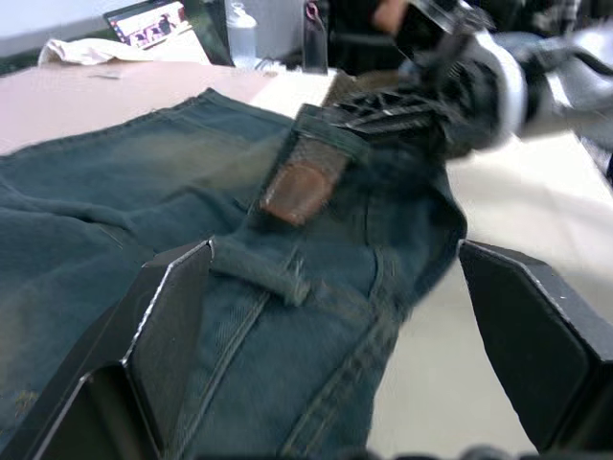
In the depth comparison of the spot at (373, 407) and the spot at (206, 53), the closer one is the spot at (373, 407).
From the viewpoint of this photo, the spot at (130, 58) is 620 mm away.
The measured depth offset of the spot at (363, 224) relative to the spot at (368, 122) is 44 mm.
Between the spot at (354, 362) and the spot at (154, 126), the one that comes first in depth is the spot at (354, 362).
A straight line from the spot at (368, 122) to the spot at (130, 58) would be 552 mm long.
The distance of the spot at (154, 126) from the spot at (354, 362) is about 338 mm.
